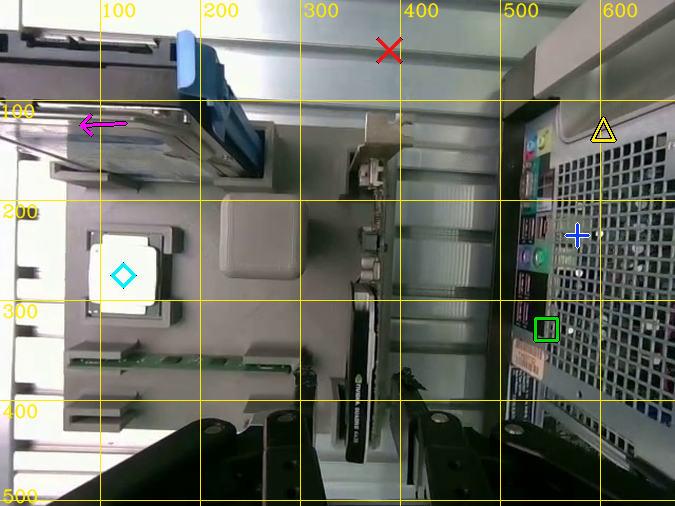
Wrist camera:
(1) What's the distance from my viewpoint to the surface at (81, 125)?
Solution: 141 millimetres
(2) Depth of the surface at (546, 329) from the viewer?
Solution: 233 millimetres
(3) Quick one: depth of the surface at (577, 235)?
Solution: 210 millimetres
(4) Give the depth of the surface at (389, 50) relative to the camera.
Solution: 282 millimetres
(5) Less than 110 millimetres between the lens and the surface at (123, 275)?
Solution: Nope
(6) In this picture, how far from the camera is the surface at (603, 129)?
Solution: 192 millimetres
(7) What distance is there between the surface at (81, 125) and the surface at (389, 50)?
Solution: 211 millimetres
